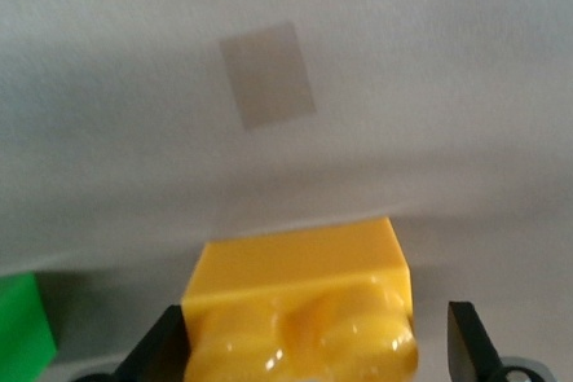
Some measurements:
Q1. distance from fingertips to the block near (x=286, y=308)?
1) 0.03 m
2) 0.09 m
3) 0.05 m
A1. 1

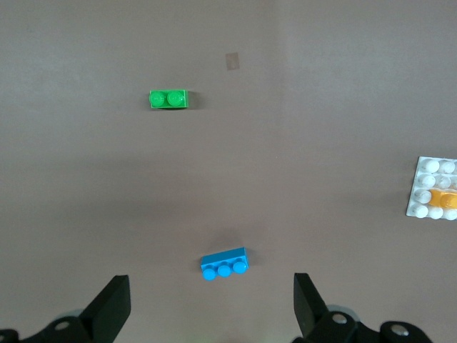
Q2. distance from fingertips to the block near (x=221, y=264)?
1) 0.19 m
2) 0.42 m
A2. 2

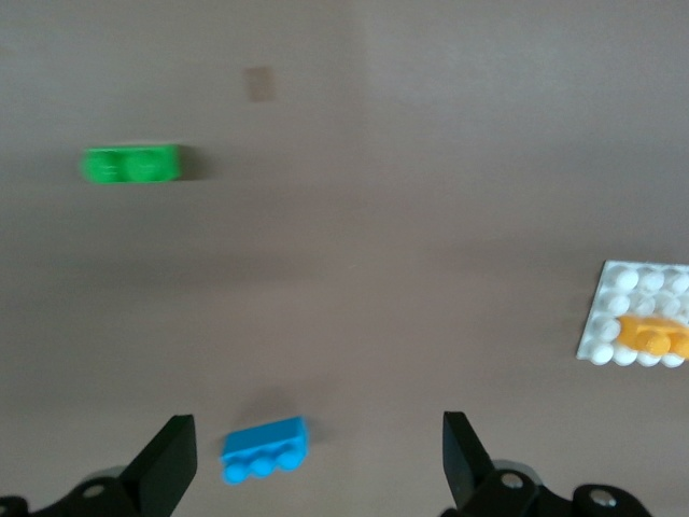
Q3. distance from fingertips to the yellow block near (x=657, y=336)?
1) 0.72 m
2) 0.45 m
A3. 2

